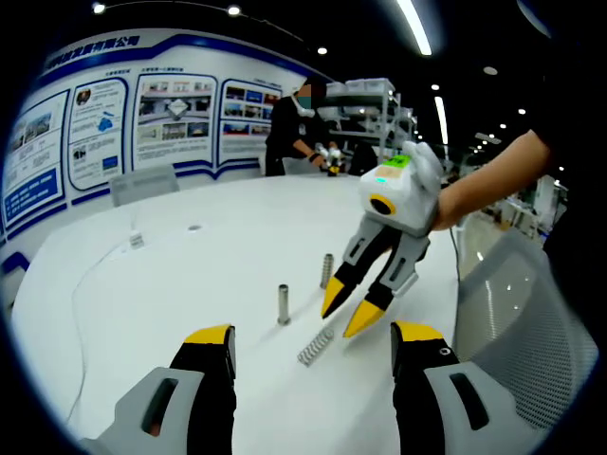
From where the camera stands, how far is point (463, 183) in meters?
0.193

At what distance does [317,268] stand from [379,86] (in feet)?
8.229

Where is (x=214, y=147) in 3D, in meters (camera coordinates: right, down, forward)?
(-1.094, -0.982, 1.995)

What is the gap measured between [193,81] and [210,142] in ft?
2.564

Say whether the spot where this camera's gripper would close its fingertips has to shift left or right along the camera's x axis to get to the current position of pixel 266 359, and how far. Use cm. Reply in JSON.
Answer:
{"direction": "left", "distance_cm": 5.0}

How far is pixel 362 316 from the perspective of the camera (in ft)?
0.600

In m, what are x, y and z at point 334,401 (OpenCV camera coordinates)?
(0.024, 0.162, 0.140)

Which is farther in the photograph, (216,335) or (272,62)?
(272,62)

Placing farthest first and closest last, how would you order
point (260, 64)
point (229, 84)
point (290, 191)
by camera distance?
point (260, 64) > point (229, 84) > point (290, 191)

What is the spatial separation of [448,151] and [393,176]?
5036 millimetres

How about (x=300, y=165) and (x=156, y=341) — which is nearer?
(x=156, y=341)

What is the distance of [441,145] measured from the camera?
364.0cm

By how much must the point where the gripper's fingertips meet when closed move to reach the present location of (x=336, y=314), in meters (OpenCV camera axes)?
(0.033, 0.054, 0.141)

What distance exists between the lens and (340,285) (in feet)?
0.694

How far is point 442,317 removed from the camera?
0.240 metres

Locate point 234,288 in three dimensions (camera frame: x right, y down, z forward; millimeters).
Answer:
(-115, 87, 287)

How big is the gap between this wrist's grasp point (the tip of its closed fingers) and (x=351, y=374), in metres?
0.114

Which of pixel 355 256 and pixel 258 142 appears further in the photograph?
pixel 258 142

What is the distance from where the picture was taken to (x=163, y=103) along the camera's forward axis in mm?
1296

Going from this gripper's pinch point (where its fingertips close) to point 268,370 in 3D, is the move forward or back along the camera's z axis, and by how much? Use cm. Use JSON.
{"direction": "forward", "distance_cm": 5.5}

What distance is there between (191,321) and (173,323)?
0.027 m

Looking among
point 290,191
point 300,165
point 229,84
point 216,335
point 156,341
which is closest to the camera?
point 216,335

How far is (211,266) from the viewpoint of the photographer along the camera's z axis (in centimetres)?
33.2

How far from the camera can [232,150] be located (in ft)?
7.201

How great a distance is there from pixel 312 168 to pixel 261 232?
1.356m

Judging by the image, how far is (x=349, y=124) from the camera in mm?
2260

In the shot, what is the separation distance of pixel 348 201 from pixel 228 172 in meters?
1.936
